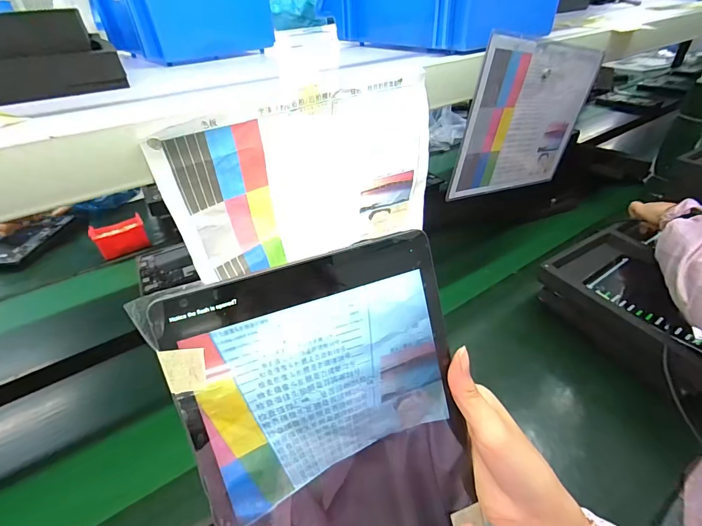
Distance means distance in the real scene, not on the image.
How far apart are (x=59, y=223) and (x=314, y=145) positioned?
3.524ft

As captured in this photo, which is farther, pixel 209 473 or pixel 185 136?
pixel 185 136

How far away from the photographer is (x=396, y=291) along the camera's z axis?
0.227 m

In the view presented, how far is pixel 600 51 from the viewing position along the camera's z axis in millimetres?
549

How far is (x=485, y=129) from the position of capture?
1.653ft

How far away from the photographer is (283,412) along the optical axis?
21.8cm

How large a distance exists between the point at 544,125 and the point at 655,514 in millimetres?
661

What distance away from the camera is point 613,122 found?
1856 millimetres

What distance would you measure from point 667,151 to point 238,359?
4.273 ft

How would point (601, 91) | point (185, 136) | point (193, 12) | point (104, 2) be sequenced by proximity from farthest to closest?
point (601, 91)
point (104, 2)
point (193, 12)
point (185, 136)

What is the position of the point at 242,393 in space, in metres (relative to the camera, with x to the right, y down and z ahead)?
(-0.063, 0.076, 0.210)

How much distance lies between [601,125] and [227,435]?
2.316 m

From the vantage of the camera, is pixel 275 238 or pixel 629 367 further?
pixel 629 367

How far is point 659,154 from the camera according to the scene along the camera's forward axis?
42.08 inches

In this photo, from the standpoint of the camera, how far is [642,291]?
72.1 cm

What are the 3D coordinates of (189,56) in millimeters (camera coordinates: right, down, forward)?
(-236, -302, 527)

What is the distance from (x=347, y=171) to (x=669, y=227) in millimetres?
525

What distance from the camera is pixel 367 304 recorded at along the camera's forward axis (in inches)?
8.80

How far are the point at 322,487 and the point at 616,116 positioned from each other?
2.175m

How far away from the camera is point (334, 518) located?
0.400m

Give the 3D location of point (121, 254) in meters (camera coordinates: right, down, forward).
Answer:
(-0.586, -0.022, 0.920)

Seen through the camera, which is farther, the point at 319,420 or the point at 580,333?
the point at 580,333

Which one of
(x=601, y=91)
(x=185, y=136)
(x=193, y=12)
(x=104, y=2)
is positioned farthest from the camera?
(x=601, y=91)
